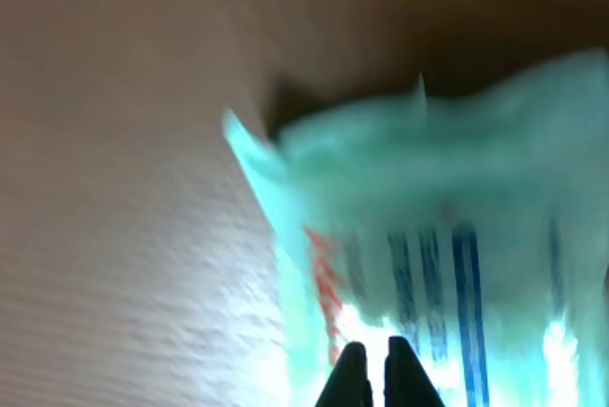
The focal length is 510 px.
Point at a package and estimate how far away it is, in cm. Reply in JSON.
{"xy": [436, 200], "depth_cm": 9.9}
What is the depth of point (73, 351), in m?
0.138
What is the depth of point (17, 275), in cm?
13.4
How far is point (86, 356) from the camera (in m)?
0.138
